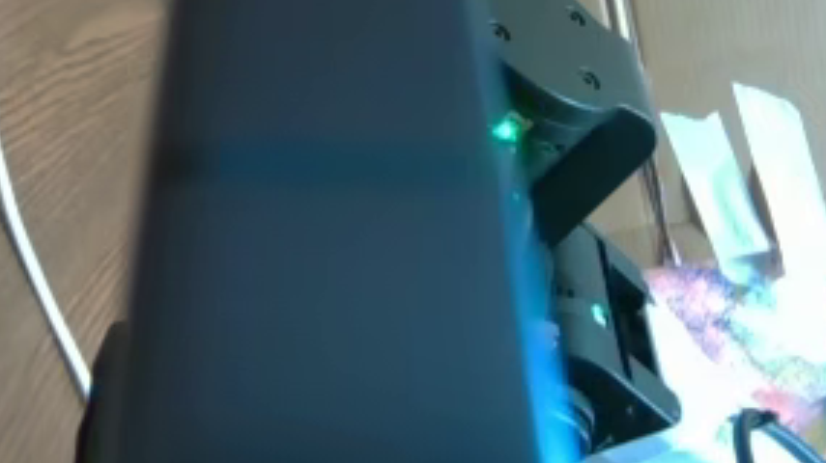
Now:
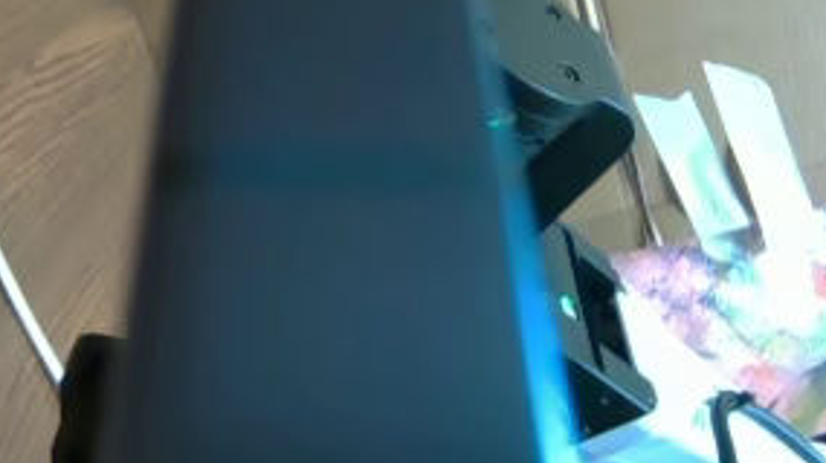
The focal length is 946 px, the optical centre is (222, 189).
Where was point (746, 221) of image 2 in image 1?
[766, 245]
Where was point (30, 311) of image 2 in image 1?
[49, 289]
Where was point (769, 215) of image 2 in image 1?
[790, 241]
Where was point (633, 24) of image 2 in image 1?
[664, 41]
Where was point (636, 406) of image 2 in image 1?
[661, 418]
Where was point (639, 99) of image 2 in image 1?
[665, 117]
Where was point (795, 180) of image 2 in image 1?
[819, 207]
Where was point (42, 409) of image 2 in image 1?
[56, 386]
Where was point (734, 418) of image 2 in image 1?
[756, 436]
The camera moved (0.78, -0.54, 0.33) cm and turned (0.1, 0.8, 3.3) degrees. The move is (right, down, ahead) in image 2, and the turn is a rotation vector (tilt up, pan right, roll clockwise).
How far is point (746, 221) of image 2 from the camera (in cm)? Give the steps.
In image 1: (766, 245)
Lens distortion: small
Corrected for the turn = (766, 245) rotated by (-0.1, -0.8, -3.3) degrees = (751, 215)
Shift in y = 215 - 221 = -6 px, too small to triangulate
Depth by eye ≈ 98.2 cm
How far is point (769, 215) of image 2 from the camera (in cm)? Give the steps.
In image 1: (790, 241)
Lens distortion: small
Corrected for the turn = (790, 241) rotated by (-0.1, -0.8, -3.3) degrees = (774, 210)
Shift in x = 774 - 769 = 5 px, too small to triangulate
Depth by eye ≈ 97.5 cm
